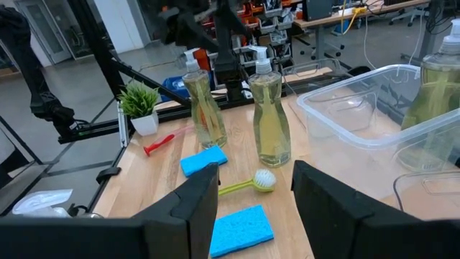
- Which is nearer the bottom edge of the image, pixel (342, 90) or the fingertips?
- the fingertips
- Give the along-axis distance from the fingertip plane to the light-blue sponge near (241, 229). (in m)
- roughly 0.201 m
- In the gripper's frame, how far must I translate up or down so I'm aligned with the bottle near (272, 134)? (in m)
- down by 0.115 m
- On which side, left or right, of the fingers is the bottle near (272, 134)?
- right
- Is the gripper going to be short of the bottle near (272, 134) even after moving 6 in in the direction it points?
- yes
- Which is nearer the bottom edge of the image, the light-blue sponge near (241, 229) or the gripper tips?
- the light-blue sponge near (241, 229)
